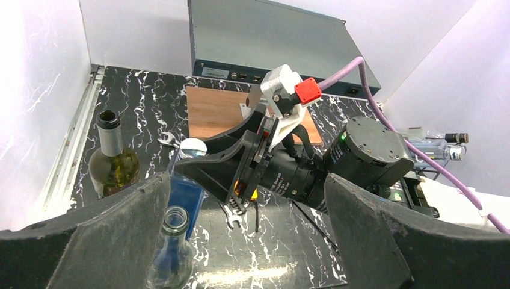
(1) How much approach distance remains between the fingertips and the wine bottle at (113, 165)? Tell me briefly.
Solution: 14.7 centimeters ahead.
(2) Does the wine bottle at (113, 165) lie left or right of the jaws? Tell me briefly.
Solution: Easy: left.
